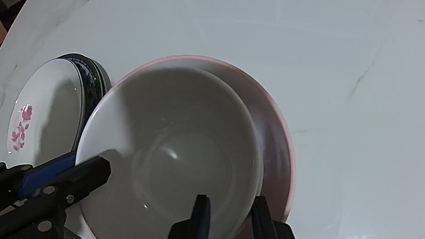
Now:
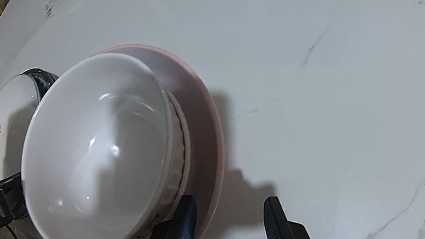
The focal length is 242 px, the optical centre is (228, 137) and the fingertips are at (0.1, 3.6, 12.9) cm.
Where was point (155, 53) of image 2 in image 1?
[223, 67]
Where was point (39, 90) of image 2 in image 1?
[82, 77]
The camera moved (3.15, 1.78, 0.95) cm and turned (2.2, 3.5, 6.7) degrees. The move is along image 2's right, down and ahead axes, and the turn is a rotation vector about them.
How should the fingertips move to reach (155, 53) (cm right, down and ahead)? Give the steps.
Same point in image 1: (223, 67)
Lens distortion: too large to triangulate
Depth by eye ≈ 13.9 cm
Right of the camera ≈ -4.6 cm
Down from the camera ≈ -5.2 cm
Offset = (right, down, depth) − fingertips = (-4.6, -5.2, 13.9) − (0.1, 3.6, 12.9) = (-4.7, -8.8, 1.0) cm
If I closed now, would that point be between the fingertips? no
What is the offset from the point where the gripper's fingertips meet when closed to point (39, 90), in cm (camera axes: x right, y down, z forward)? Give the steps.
Same point in image 1: (82, 77)
Lens distortion: too large to triangulate
Depth by eye ≈ 20.3 cm
Right of the camera ≈ -21.0 cm
Down from the camera ≈ -5.2 cm
Offset = (right, down, depth) − fingertips = (-21.0, -5.2, 20.3) − (0.1, 3.6, 12.9) = (-21.1, -8.8, 7.4) cm
If I closed now, would that point be between the fingertips? no
